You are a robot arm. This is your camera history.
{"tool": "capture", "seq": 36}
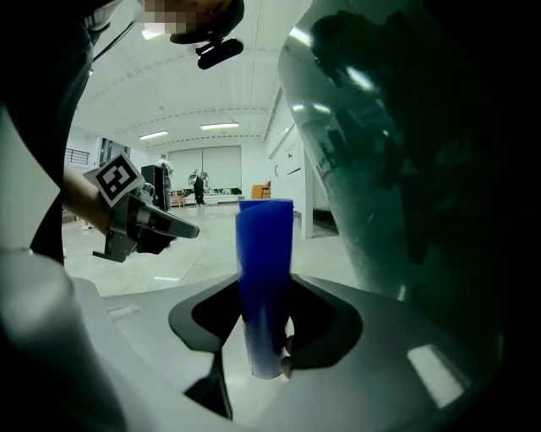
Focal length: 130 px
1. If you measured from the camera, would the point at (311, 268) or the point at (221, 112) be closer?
It's the point at (311, 268).
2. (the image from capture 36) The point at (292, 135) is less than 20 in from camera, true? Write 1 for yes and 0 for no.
0
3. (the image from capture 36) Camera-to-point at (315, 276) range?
It's roughly 14.6 in from the lens.
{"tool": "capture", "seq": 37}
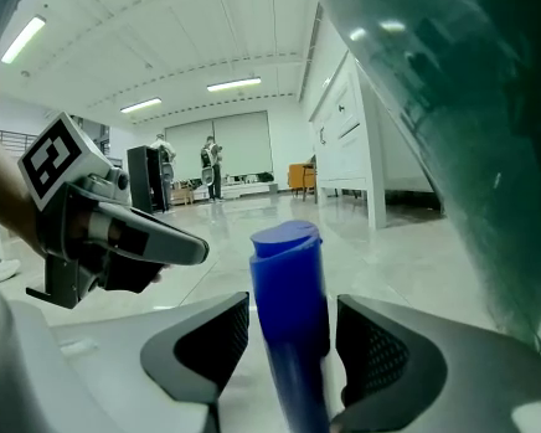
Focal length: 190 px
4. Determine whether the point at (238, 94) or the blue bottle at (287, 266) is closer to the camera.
That would be the blue bottle at (287, 266).
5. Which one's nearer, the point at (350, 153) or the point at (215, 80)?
Closer: the point at (350, 153)
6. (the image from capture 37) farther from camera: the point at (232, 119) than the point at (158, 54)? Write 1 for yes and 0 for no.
1
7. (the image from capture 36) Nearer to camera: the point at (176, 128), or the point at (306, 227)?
The point at (306, 227), it seems.
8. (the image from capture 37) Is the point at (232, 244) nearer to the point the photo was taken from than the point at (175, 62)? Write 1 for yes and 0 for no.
1
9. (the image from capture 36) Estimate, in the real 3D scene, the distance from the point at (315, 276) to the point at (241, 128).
That's roughly 200.1 in.
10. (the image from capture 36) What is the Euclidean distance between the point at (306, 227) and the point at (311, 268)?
My estimate is 13.3 in.
